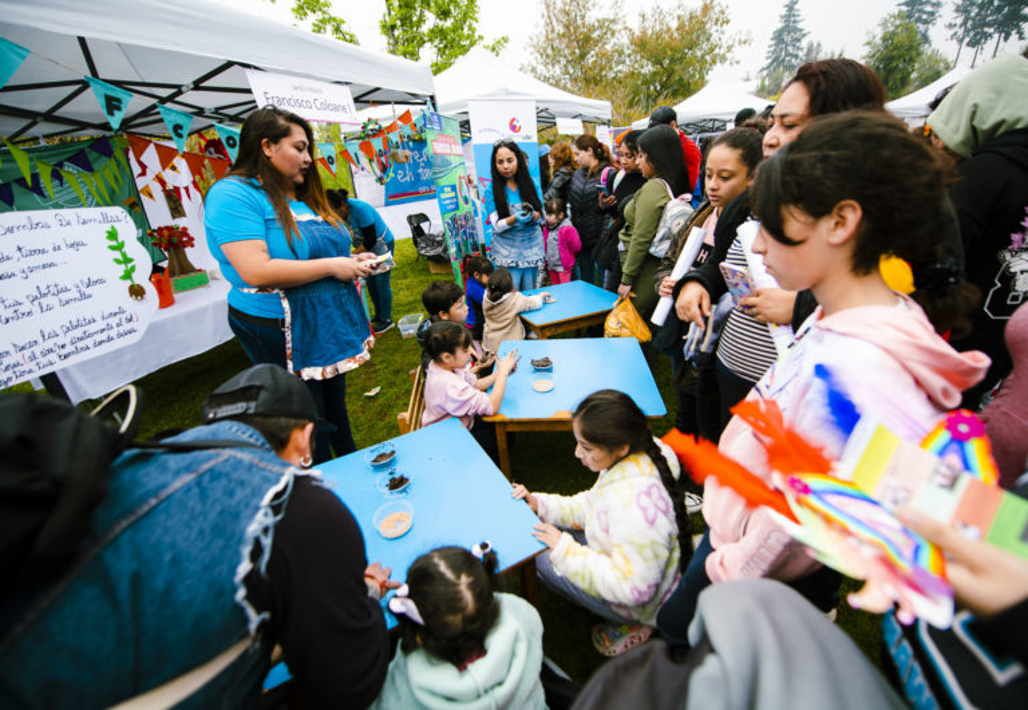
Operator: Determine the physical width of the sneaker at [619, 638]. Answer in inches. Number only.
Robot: 3.7
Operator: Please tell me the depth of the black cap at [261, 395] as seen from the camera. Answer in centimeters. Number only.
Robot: 99.0
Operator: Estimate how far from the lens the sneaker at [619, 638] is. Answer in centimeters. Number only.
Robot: 155.1
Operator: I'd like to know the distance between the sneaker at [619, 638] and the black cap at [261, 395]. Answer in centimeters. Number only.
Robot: 129.5
